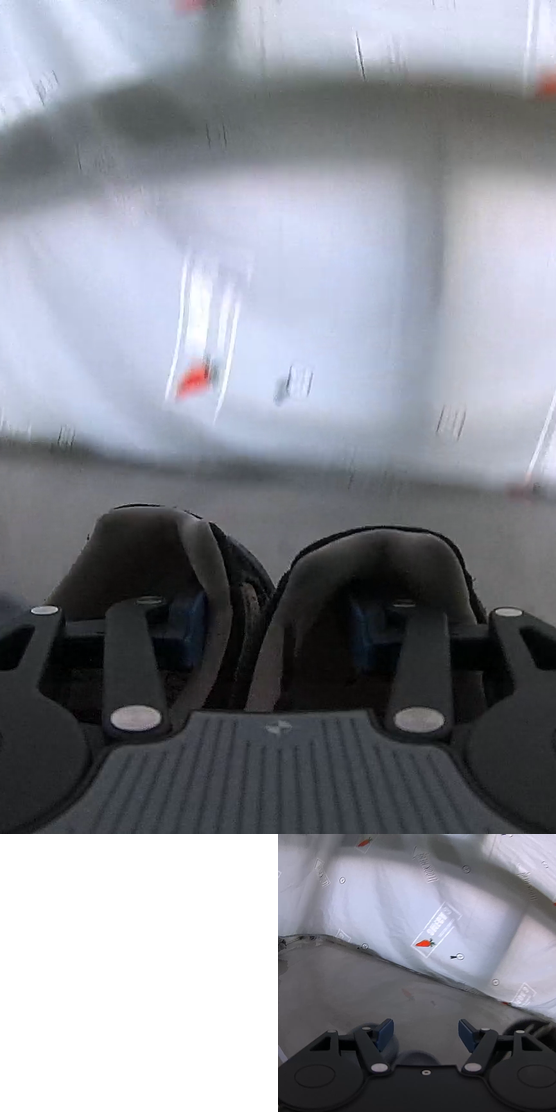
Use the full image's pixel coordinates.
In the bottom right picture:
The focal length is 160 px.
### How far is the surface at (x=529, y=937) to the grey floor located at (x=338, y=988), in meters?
Approx. 0.707 meters

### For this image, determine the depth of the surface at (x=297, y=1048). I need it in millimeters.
Approx. 216 millimeters

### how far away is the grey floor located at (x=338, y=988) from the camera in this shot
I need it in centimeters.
Approx. 41.9 centimeters

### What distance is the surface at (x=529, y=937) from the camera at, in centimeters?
Approx. 51.2 centimeters

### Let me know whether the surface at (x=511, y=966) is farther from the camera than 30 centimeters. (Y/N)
Y

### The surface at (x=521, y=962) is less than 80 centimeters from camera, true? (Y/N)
Y

